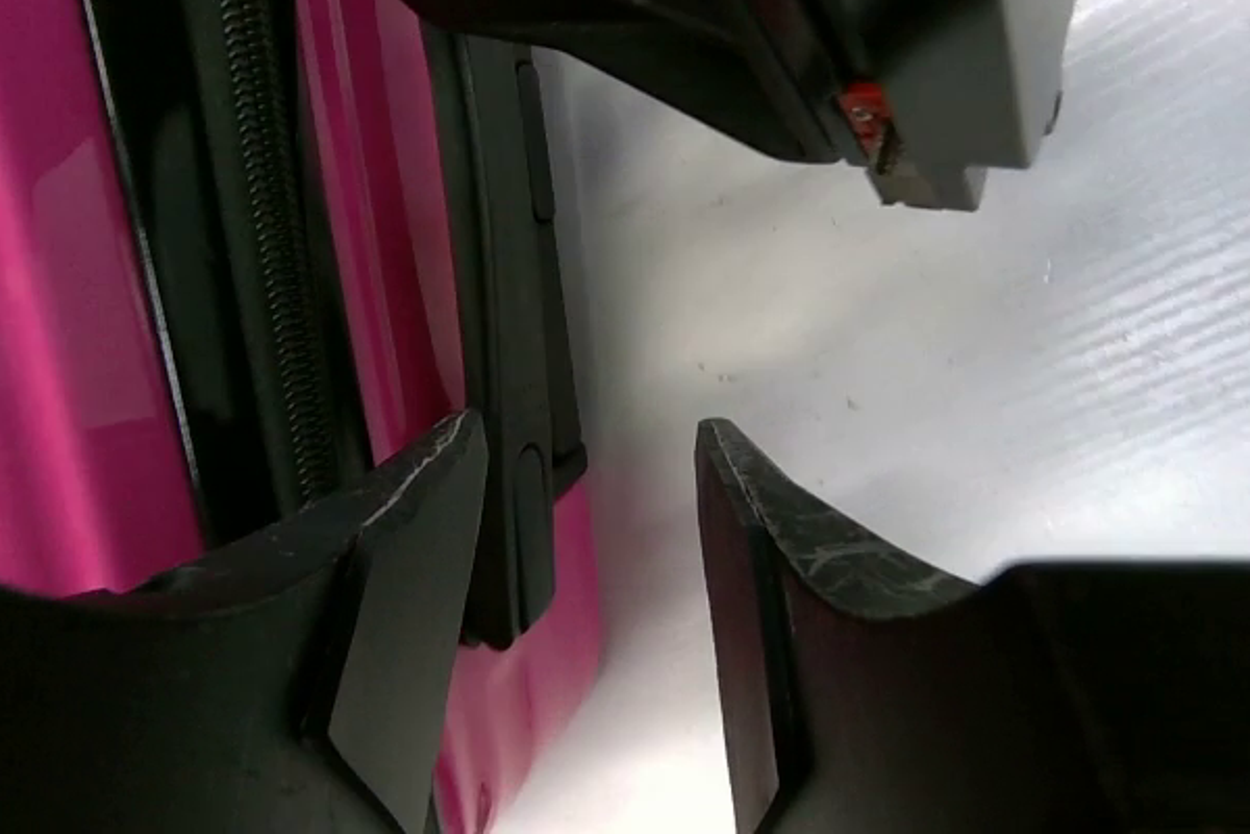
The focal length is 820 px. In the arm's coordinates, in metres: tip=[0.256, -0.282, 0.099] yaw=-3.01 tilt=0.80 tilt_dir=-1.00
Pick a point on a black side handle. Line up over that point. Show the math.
Black side handle: at (517, 357)
Where the gripper would land: (719, 354)
Error right in the picture ~ -0.021 m
Error up in the picture ~ 0.011 m
Picture right, in the arm's axes = (cos(yaw), sin(yaw)) = (cos(-3.01), sin(-3.01)) = (-0.991, -0.131)
Picture up, in the arm's axes = (-sin(yaw), cos(yaw)) = (0.131, -0.991)
Move = error right * picture right + error up * picture up = -0.021 * (-0.991, -0.131) + 0.011 * (0.131, -0.991) = (0.022, -0.008) m
Target = tip + move = (0.256, -0.282) + (0.022, -0.008) = (0.278, -0.290) m
Length of the move = sqrt(0.022**2 + (-0.008)**2) = 0.023 m
Lined up to begin with (within 0.02 m)? 0.023 >= 0.02, so no
